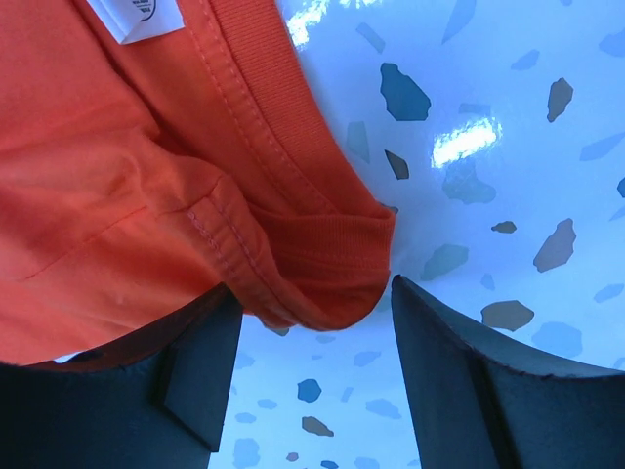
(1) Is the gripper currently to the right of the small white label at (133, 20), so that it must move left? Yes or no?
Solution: Yes
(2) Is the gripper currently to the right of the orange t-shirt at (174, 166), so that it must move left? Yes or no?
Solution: Yes
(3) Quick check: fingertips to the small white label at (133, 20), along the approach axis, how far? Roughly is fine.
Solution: 4cm
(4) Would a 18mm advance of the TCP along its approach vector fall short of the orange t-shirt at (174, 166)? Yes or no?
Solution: No
